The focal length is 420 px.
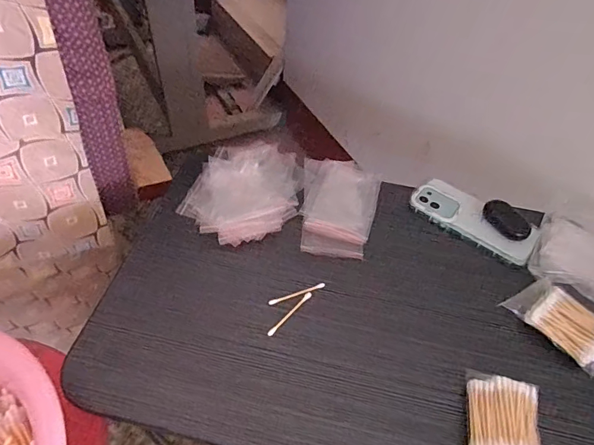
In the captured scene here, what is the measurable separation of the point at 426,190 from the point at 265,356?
323mm

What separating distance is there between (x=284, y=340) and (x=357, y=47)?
83.9 centimetres

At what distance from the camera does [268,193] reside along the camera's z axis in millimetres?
561

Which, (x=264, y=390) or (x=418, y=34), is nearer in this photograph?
(x=264, y=390)

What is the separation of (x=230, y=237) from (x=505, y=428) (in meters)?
0.35

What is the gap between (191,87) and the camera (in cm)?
123.3

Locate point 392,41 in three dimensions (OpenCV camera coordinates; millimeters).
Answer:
(215, -405, 932)

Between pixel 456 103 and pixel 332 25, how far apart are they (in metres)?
0.47

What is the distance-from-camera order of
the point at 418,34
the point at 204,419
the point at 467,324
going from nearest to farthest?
the point at 204,419
the point at 467,324
the point at 418,34

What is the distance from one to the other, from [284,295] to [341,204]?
159mm

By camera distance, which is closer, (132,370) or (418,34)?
(132,370)

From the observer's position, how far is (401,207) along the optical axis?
56.9cm

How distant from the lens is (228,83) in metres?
1.59

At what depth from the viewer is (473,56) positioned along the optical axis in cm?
75.5

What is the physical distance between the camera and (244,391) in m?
0.42

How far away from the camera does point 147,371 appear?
41.7cm

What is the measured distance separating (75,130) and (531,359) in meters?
0.59

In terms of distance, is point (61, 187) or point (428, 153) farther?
point (428, 153)

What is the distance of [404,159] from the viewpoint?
0.96 metres

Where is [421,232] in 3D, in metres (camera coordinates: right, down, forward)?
(0.165, 0.014, 0.551)

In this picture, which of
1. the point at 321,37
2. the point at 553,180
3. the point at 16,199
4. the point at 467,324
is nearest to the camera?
the point at 467,324

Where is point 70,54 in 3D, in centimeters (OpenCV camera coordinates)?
(-25.1, -18.6, 46.3)

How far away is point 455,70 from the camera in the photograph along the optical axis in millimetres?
790
